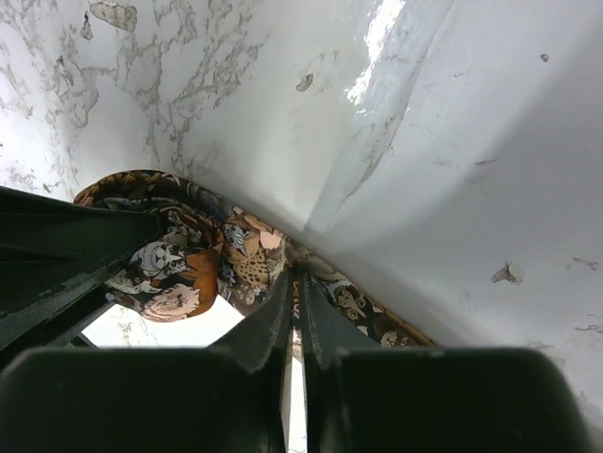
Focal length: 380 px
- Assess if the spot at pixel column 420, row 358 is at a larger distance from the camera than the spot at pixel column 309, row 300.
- nope
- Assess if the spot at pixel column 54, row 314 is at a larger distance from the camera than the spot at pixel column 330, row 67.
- yep
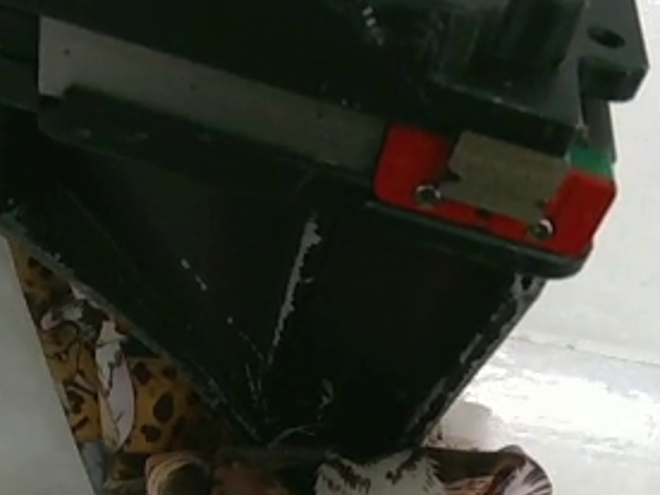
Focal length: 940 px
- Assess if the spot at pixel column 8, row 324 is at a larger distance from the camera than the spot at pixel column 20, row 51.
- yep
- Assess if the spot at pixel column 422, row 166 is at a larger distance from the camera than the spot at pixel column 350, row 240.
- nope
